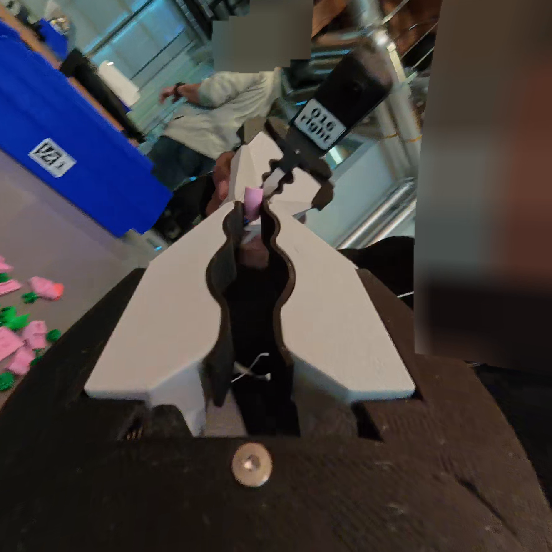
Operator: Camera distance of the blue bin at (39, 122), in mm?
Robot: 355 mm
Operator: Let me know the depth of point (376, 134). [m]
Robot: 3.365 m
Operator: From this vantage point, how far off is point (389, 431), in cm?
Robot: 6.3 cm
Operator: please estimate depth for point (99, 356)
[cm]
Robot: 7.1 cm
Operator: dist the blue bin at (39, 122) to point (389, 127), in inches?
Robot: 123.3 in
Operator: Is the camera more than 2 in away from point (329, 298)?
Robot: yep
